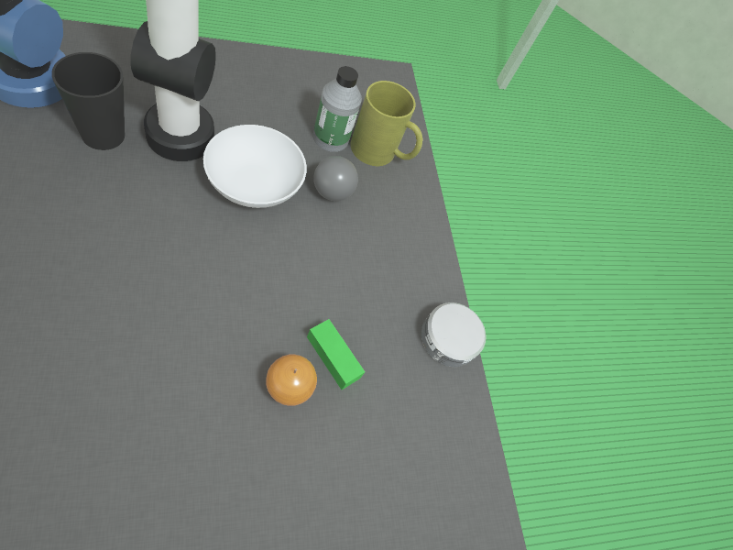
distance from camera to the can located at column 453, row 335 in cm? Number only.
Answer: 70.7
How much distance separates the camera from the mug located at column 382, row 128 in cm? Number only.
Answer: 79.3
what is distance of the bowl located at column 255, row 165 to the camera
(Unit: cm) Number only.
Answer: 80.0
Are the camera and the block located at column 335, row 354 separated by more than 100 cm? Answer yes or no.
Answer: No.
